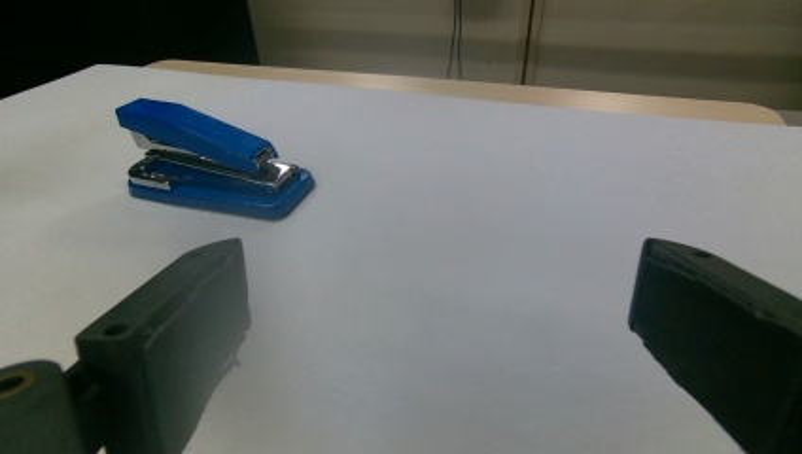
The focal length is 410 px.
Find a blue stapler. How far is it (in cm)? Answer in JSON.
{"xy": [210, 167], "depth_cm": 27.1}
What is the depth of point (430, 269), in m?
0.216
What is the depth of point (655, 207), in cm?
24.2
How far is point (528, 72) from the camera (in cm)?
140.2
